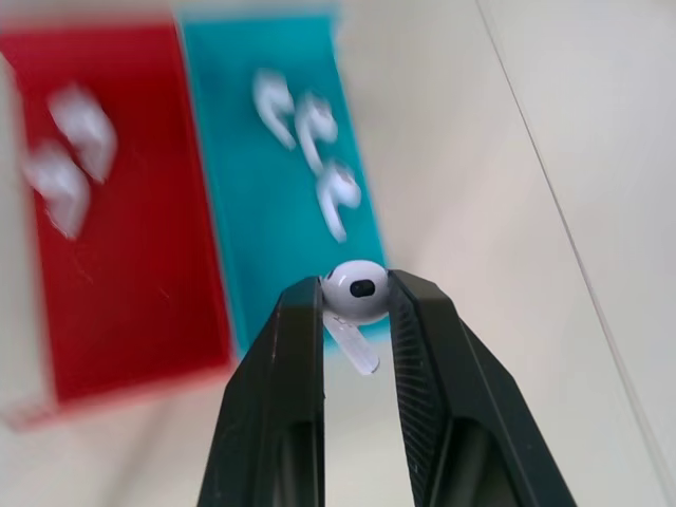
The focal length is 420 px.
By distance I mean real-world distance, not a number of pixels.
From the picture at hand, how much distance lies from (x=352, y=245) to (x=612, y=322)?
0.162 metres

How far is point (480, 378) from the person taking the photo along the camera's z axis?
0.062 meters

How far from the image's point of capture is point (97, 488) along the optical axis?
0.164 meters

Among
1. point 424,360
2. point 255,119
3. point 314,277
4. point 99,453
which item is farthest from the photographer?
point 255,119

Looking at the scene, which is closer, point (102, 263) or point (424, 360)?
point (424, 360)

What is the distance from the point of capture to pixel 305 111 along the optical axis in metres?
0.206

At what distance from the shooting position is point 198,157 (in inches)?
7.26

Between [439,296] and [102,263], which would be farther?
[102,263]

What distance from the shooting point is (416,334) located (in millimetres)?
72

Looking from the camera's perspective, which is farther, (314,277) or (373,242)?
(373,242)

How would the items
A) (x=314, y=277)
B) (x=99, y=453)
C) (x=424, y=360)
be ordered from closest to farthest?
(x=424, y=360), (x=314, y=277), (x=99, y=453)

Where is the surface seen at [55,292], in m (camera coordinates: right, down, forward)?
(-0.117, 0.017, 0.176)

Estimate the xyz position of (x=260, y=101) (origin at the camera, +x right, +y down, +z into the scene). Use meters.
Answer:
(-0.034, -0.073, 0.203)

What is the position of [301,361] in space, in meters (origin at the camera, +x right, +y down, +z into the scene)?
(-0.004, 0.017, 0.064)

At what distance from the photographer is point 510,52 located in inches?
10.17

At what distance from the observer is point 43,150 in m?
0.187

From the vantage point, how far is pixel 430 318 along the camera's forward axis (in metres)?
0.071

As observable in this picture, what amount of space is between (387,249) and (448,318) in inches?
5.53

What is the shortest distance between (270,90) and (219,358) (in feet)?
0.419

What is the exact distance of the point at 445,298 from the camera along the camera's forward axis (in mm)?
77

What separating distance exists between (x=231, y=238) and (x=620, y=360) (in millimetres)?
224

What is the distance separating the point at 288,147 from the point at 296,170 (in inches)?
0.49

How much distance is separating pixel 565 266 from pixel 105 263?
24.1 centimetres
